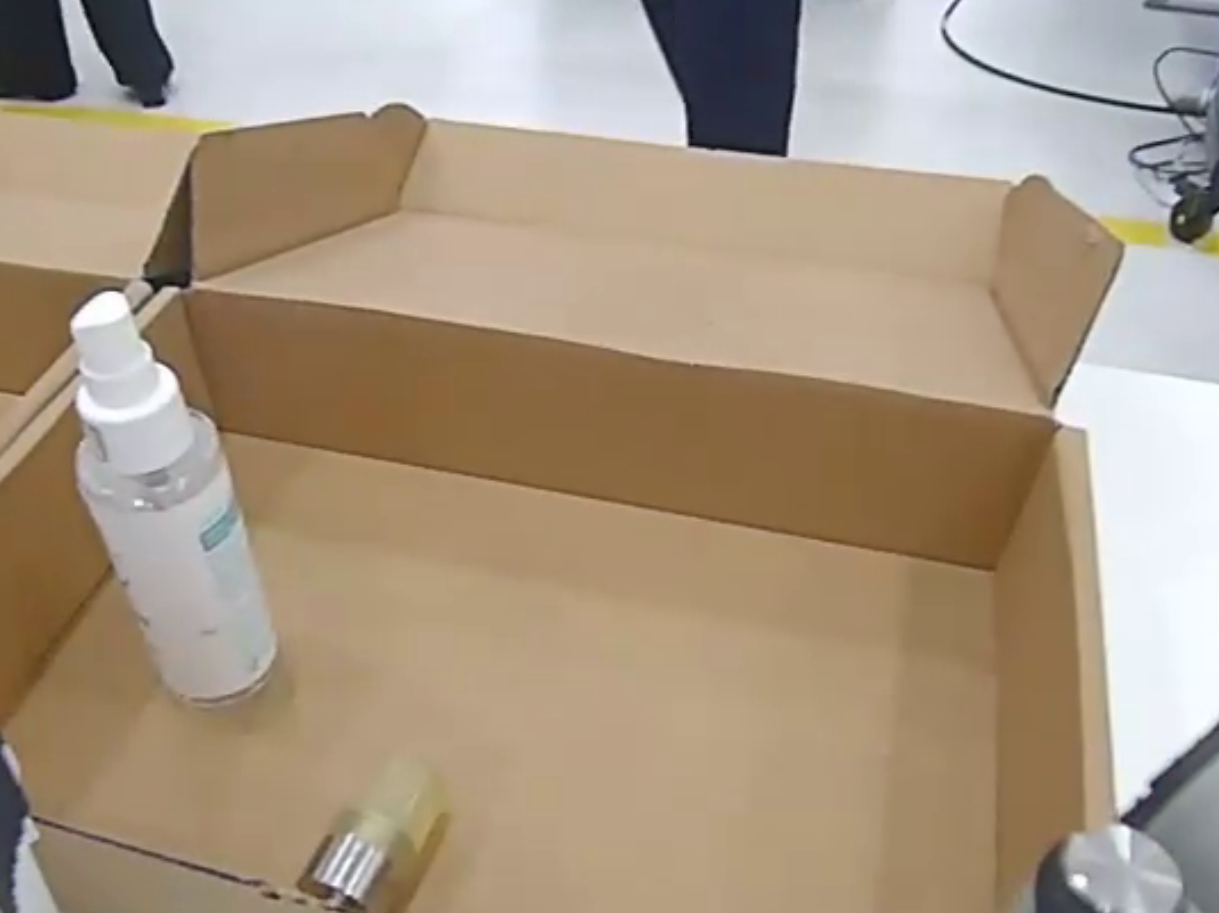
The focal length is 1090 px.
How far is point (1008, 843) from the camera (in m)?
0.301
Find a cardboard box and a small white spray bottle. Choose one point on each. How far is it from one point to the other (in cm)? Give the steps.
Cardboard box: at (664, 497), depth ≈ 40.9 cm
Small white spray bottle: at (158, 490), depth ≈ 29.1 cm
Difference across the image ≈ 14.7 cm
Depth difference = 40.9 - 29.1 = 11.8 cm
Straight-line distance = sqrt(difference across the image^2 + depth difference^2) = sqrt(14.7^2 + 11.8^2) = 18.9 cm
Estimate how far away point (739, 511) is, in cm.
40.3
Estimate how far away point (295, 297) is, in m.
0.402
